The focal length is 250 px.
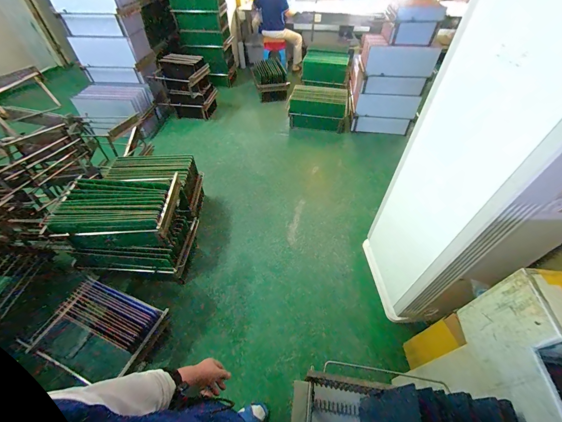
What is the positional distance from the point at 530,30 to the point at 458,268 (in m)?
0.84

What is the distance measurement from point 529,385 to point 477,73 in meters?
0.91

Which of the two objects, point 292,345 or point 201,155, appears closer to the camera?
point 292,345

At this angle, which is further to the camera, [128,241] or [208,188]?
[208,188]

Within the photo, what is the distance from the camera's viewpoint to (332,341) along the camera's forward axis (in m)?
1.52

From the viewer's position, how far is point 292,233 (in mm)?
2063

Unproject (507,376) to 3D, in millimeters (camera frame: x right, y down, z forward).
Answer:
(514, 376, 563)

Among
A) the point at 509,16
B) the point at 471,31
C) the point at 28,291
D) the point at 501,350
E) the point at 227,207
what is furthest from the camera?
the point at 227,207

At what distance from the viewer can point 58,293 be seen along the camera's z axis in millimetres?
1470

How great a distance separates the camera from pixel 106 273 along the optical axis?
1.56 m

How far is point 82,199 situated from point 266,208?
1322mm

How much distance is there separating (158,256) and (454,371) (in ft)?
4.83

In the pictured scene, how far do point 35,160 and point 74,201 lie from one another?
0.66m

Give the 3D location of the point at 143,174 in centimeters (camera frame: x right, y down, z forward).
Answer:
(-102.0, -27.3, 184.7)

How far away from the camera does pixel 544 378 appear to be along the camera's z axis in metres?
0.49

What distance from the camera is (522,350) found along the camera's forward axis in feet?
1.74

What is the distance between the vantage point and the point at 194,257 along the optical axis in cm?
181.6

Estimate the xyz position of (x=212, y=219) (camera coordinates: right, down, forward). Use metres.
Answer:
(-0.594, 0.070, 2.148)

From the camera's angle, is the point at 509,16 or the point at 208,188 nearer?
the point at 509,16

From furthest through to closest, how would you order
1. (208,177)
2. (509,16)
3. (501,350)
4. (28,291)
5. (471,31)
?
(208,177), (28,291), (471,31), (509,16), (501,350)

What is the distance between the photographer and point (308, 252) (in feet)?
6.38

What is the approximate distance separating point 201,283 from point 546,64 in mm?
1852

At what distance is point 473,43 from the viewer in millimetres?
854
